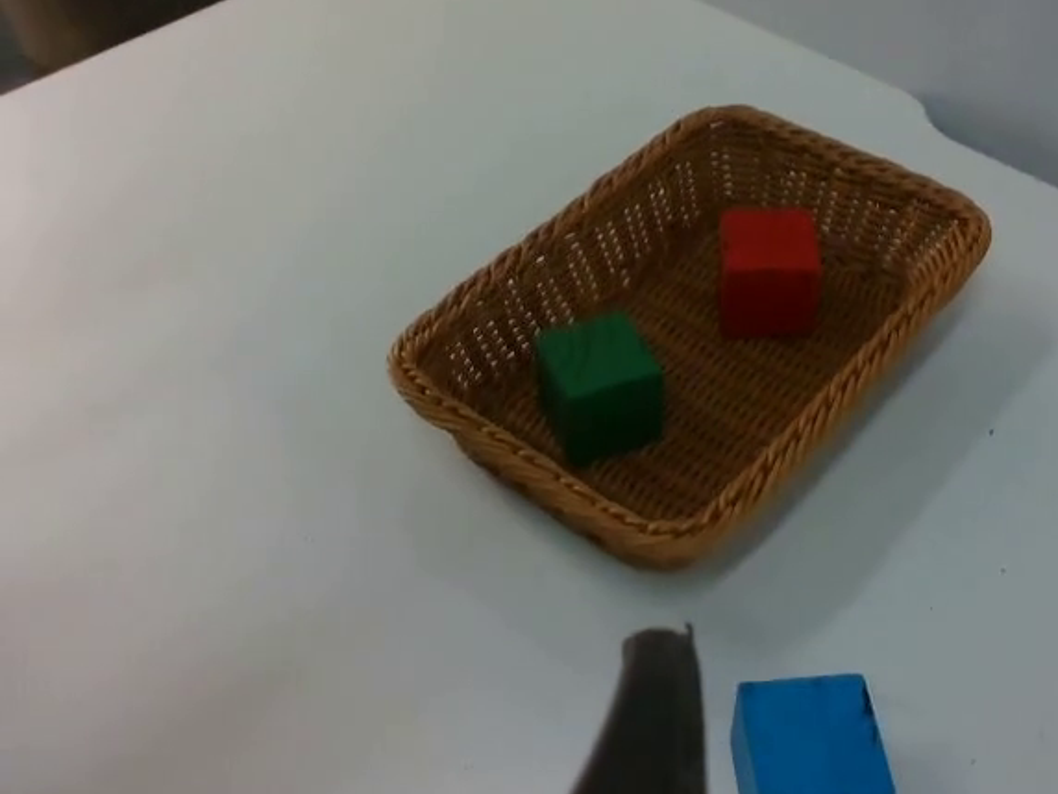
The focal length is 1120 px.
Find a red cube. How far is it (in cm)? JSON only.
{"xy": [770, 285], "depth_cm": 58.5}
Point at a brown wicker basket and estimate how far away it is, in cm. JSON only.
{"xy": [750, 406], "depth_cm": 58.3}
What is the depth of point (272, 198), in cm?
73.3
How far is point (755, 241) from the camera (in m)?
0.590
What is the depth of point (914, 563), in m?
0.527
